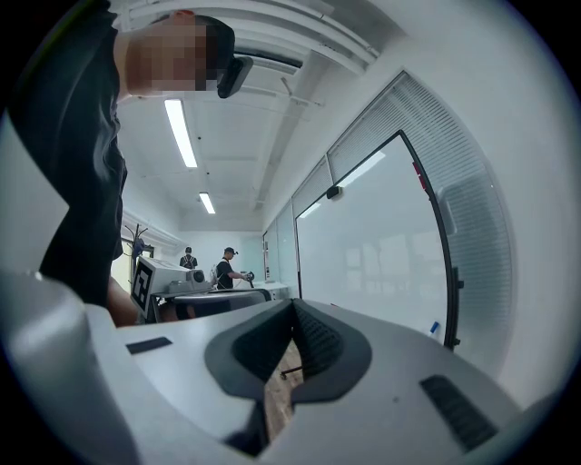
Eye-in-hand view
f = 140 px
Say how far the large dark-framed whiteboard located at (381, 244) is from the spot at (280, 160). (Unit: meters) Number only.
2.98

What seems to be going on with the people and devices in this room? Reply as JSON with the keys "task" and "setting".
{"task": "people wearing caps working with handheld devices", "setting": "bright indoor workspace"}

How far is the spot at (193, 201) to the spot at (295, 152)? (Unit: meters) Number only.
3.86

Given the spot at (295, 152) and the spot at (280, 160), return the one farther from the camera.
spot at (280, 160)

What's the range from the camera to the large dark-framed whiteboard located at (381, 244)? (Unit: meters) Number only.
0.53

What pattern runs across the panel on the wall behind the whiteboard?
Fine parallel lines

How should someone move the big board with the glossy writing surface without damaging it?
Hold it by its frame and keep it steady so the glossy surface isn't scratched or knocked.

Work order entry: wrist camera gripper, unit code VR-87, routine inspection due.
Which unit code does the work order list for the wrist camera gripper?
The work order lists unit code VR-87.

